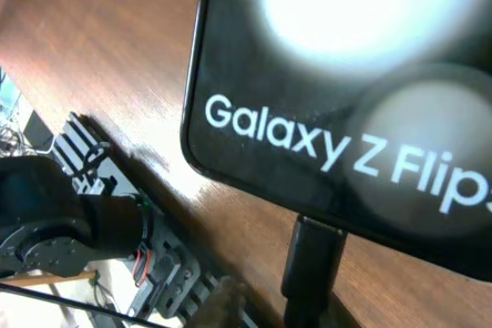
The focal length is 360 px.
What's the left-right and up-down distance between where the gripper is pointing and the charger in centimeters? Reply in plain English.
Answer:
It needs 0.8 cm right and 2.0 cm up.
